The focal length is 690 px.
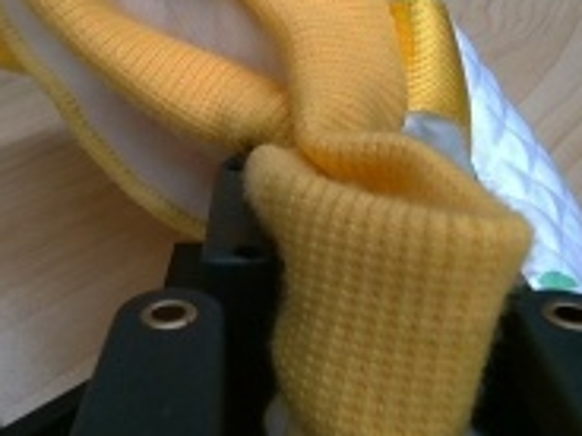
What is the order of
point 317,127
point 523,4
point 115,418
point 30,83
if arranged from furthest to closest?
point 523,4 → point 30,83 → point 317,127 → point 115,418

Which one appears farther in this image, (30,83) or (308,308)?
(30,83)

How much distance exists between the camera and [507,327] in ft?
0.261

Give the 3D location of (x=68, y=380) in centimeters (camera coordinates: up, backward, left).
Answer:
(-4.3, -18.3, 5.9)

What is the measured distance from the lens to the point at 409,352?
0.231 feet

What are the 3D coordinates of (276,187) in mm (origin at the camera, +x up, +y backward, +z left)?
(4, -79, 2)

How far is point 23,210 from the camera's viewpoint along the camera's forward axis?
20.5cm

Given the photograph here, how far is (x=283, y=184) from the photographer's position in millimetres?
78

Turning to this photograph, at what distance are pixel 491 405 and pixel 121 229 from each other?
0.149 meters

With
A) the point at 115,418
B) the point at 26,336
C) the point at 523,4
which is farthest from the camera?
the point at 523,4

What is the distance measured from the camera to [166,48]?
4.29 inches

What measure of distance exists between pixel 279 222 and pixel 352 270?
12 mm

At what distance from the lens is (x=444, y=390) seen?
72 mm

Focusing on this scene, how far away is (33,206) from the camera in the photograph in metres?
0.206

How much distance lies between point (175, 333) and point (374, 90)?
45 mm

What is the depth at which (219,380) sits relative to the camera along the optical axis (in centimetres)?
6.4

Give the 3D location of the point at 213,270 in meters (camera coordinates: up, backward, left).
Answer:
(-0.006, -0.079, 0.009)

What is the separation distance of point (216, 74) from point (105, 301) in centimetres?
10.9

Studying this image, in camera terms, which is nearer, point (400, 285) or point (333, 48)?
point (400, 285)

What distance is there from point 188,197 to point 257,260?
54mm

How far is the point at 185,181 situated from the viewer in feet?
0.422

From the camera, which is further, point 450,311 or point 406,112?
point 406,112
